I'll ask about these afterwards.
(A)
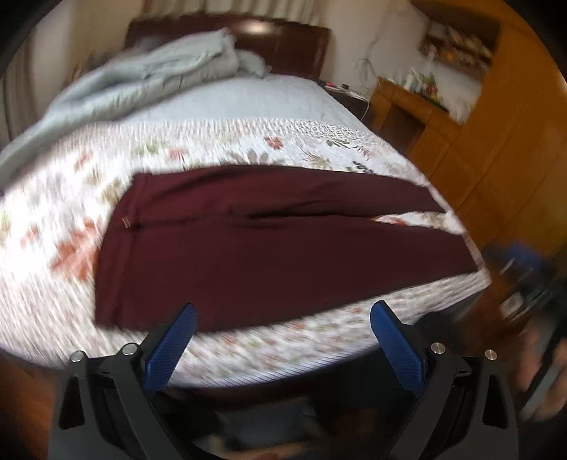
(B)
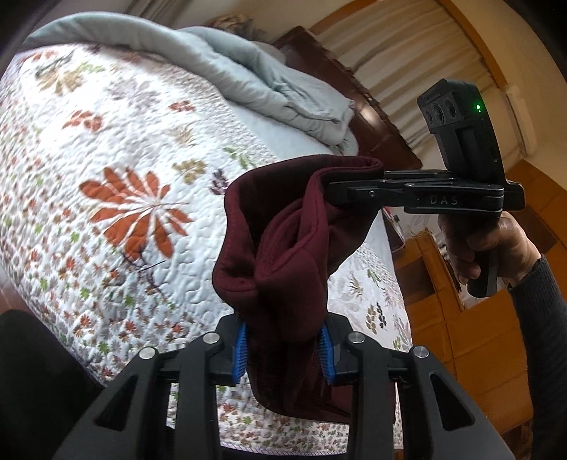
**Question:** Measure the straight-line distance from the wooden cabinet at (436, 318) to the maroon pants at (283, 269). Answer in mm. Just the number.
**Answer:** 1925

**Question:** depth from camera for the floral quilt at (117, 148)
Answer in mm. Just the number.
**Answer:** 235

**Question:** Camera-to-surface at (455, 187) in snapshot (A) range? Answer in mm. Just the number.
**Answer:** 1182

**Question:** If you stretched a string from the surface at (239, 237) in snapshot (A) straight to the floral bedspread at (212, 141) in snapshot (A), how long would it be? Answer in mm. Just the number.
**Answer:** 373

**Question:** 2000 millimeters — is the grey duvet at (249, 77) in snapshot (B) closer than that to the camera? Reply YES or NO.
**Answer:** YES

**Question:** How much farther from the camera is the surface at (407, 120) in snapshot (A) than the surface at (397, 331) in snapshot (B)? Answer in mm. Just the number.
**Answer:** 1001

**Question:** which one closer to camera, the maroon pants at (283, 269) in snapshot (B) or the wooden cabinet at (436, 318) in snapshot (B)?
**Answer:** maroon pants

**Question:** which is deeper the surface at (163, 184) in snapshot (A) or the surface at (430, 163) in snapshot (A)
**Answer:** surface at (430, 163) in snapshot (A)

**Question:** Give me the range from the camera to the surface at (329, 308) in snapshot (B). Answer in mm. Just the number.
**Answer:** 437

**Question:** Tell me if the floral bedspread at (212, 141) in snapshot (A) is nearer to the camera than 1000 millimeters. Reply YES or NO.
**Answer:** YES

